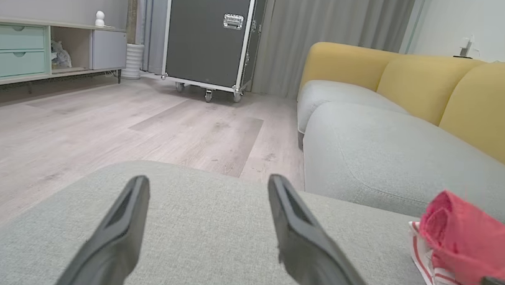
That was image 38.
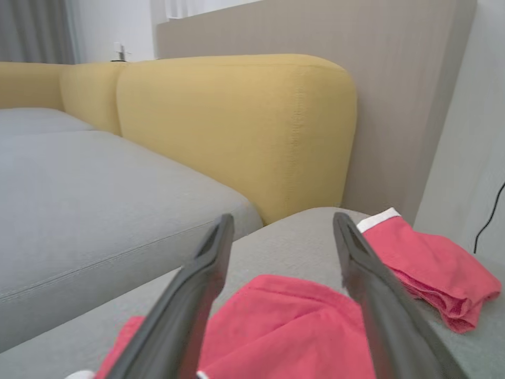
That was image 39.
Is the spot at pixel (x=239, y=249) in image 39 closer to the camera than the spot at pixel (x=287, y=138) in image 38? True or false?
true

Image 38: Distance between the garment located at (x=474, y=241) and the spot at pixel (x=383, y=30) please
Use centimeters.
about 363 centimetres

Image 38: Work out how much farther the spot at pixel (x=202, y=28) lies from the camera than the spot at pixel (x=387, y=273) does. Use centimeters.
about 224 centimetres

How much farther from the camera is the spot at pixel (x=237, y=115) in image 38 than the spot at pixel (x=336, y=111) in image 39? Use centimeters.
185 centimetres

